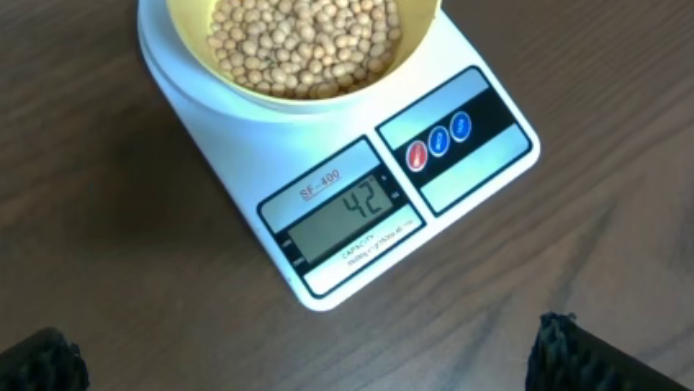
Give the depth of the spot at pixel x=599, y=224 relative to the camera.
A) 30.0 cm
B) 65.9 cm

A) 30.0 cm

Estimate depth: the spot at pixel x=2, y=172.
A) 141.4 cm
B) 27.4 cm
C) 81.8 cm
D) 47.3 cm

B) 27.4 cm

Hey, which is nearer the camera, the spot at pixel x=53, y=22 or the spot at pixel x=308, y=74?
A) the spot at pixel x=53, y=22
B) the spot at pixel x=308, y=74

B) the spot at pixel x=308, y=74

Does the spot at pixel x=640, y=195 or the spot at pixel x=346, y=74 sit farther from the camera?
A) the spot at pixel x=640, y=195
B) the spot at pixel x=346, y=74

A) the spot at pixel x=640, y=195

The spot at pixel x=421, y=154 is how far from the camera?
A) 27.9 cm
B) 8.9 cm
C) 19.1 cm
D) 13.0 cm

A) 27.9 cm

